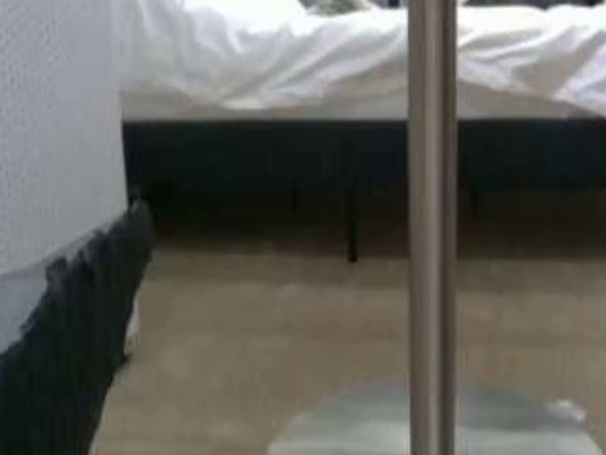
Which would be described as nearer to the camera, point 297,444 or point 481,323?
point 297,444

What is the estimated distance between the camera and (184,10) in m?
2.072

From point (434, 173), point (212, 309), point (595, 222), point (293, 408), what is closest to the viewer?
point (434, 173)

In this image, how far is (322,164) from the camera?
203.2 cm

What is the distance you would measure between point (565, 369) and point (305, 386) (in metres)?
0.542

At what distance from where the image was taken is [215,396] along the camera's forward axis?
1.354 m

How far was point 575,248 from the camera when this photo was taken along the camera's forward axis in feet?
6.575

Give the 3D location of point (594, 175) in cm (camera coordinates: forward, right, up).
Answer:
(182.8, 83.3, 11.2)

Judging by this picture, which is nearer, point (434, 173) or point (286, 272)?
point (434, 173)

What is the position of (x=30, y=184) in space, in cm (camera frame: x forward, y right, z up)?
(118.9, -46.0, 5.4)

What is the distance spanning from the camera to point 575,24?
1.797m

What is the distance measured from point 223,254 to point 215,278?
18.6cm

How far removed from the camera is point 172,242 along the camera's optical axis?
2.301m

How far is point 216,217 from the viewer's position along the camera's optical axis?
2570 mm

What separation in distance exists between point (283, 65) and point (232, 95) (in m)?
0.171

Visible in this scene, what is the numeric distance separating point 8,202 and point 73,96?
0.215m

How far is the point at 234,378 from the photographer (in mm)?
1408

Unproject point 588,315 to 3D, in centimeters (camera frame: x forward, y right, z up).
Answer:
(156.8, 70.1, -16.3)

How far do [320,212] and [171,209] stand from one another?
23.57 inches

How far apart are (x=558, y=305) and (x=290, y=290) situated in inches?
28.04

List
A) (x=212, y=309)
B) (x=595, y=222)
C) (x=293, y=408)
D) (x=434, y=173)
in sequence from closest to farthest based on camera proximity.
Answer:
1. (x=434, y=173)
2. (x=293, y=408)
3. (x=212, y=309)
4. (x=595, y=222)

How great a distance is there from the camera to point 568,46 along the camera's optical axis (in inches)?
70.22

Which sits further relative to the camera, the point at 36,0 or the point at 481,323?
the point at 481,323
